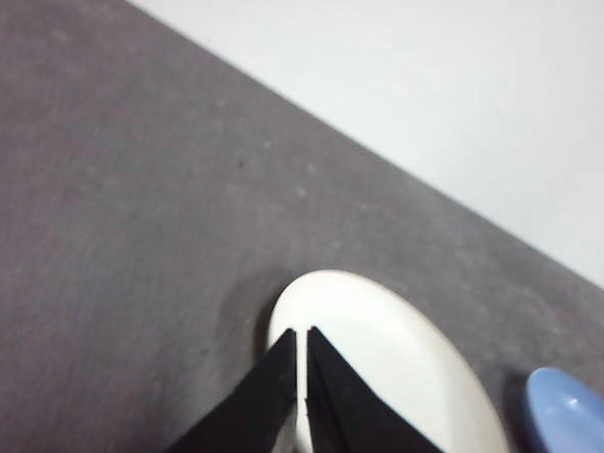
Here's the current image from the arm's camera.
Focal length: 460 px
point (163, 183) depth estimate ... 38.4 centimetres
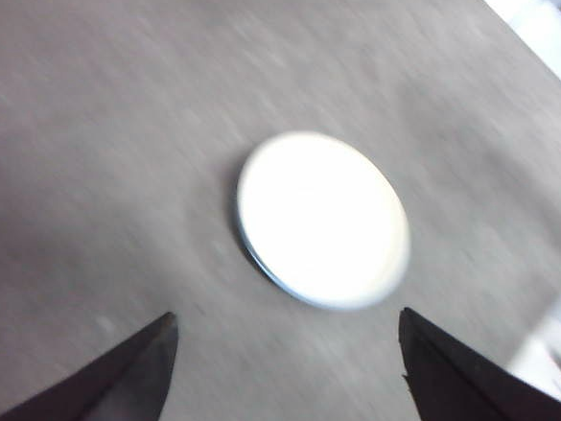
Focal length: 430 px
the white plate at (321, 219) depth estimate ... 50.2 centimetres
